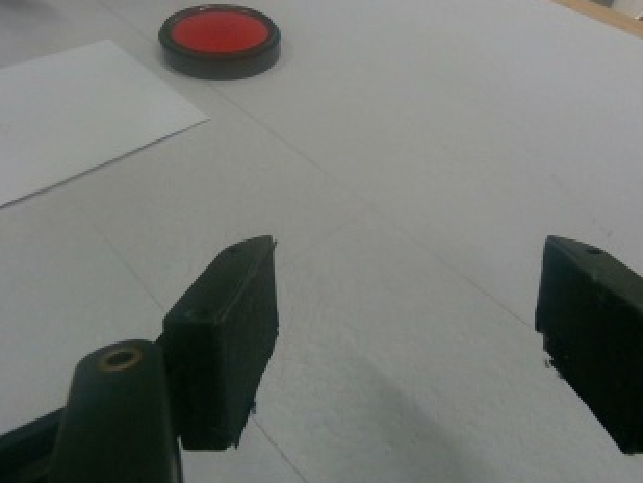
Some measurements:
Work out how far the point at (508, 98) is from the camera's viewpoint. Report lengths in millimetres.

259 millimetres or so.

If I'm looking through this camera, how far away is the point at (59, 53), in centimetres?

27.1 centimetres from the camera.

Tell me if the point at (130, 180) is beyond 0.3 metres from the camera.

Nope.

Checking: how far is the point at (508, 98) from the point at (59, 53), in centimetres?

The distance is about 26.0 centimetres.

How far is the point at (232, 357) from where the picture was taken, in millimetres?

Roughly 72 millimetres.

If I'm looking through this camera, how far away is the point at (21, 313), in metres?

Somewhere near 0.161 metres.

